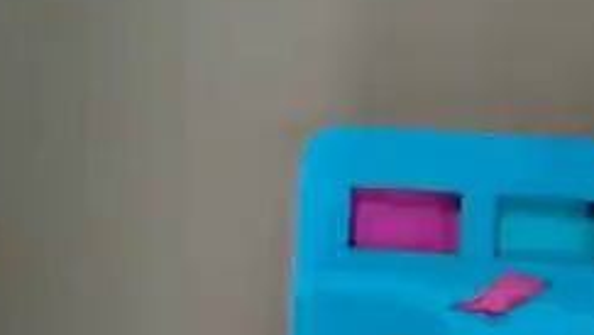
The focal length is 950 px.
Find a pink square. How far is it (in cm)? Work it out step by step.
Location: (402, 221)
Endpoints: (350, 218), (457, 223)
Apparent size = sqrt((457 - 350)^2 + (223 - 218)^2) = 107 px
Real size ≈ 2.5 cm
Distance from the camera = focal length * real size / apparent size = 950 * 2.5 / 107 = 22.2 cm
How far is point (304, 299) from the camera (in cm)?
21.8
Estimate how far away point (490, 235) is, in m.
0.215
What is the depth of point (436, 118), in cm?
21.7
